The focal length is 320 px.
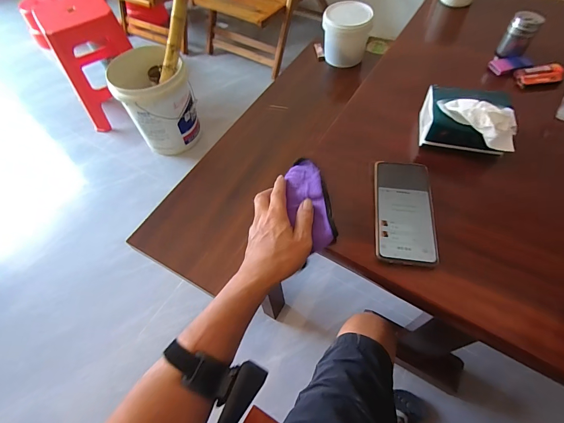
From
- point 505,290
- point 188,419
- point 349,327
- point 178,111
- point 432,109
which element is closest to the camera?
point 188,419

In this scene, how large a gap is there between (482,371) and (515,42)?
35.22 inches

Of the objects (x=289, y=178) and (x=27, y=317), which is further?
(x=27, y=317)

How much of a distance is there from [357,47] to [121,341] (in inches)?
52.29

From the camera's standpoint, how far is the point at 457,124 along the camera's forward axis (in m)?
0.463

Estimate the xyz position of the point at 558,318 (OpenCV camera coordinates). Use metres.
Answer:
(0.340, 0.132, 0.389)

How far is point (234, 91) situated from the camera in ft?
5.897

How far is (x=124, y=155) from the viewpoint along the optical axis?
157.5 centimetres

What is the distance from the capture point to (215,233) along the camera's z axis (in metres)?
0.776

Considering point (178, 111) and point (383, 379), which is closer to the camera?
point (383, 379)

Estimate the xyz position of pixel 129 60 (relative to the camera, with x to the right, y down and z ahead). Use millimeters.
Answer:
(-625, -619, 1300)

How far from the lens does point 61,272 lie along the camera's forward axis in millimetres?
1169

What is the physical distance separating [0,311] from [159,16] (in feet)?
6.181

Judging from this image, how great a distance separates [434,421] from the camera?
0.916 m

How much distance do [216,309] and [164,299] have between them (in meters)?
0.900

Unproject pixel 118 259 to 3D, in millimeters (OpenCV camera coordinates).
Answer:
(-618, 180, 1192)

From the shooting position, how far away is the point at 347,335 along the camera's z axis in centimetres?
59.1

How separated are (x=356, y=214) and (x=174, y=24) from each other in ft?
3.802

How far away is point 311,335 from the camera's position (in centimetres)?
113.8

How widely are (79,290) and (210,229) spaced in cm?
73.4

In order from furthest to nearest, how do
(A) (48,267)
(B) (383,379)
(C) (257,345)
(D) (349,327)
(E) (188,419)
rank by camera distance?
(A) (48,267), (C) (257,345), (D) (349,327), (B) (383,379), (E) (188,419)

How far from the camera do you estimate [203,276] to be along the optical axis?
73.0cm

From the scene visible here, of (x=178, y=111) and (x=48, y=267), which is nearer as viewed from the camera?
(x=48, y=267)
